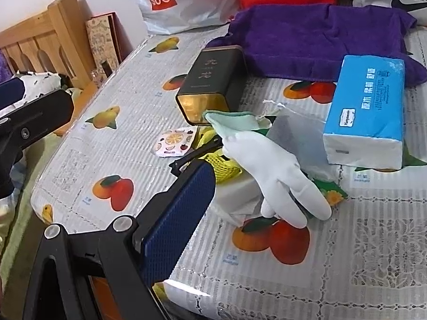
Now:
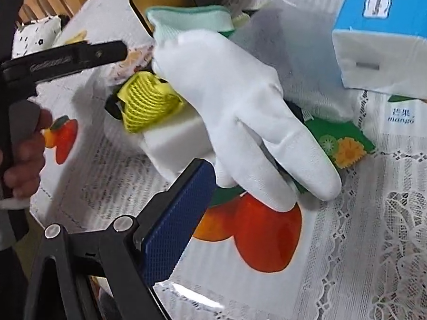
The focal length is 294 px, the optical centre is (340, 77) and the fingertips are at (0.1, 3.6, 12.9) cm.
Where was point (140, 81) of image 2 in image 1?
[211, 159]
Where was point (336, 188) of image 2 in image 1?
[330, 215]
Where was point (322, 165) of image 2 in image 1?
[323, 203]
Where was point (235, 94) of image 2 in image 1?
[275, 168]
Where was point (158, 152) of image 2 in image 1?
[221, 201]
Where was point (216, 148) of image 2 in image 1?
[265, 195]
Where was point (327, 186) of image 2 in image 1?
[326, 213]
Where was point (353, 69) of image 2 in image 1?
[334, 153]
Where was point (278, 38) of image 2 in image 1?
[290, 136]
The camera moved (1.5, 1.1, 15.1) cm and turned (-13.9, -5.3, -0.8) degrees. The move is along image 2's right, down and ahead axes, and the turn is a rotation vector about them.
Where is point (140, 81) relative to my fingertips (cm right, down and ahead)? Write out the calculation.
In image 1: (211, 159)
Lens distortion: too large to triangulate
Depth ≈ 15.4 cm
Right of the camera ≈ -12.6 cm
Down from the camera ≈ 0.2 cm
From the fingertips = (right, down, depth) − fingertips = (-12.6, 0.2, 15.4) − (0.1, 3.6, 12.9) = (-12.7, -3.4, 2.5) cm
Between the fingers? no
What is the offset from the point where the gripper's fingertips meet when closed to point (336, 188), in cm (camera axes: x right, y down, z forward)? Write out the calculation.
In image 1: (330, 215)
Lens distortion: too large to triangulate
Depth ≈ 13.3 cm
Right of the camera ≈ -0.2 cm
Down from the camera ≈ 5.3 cm
From the fingertips = (right, down, depth) − fingertips = (-0.2, 5.3, 13.3) − (0.1, 3.6, 12.9) = (-0.3, 1.7, 0.4) cm
Between the fingers? maybe
